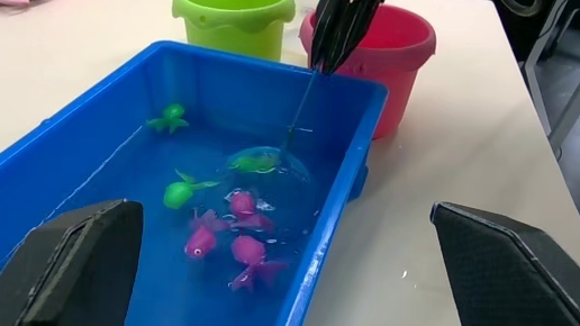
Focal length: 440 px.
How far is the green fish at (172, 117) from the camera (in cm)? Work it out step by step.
Real size ≈ 2.9 cm
Endpoints: (153, 127), (183, 113)
Apparent size = √((183 − 153)² + (127 − 113)²) = 33 px
Distance from the camera = focal length × real size / apparent size = 440 × 2.9 / 33 = 38.7 cm
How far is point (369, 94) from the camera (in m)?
0.303
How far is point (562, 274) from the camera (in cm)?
6.5
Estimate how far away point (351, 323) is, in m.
0.255
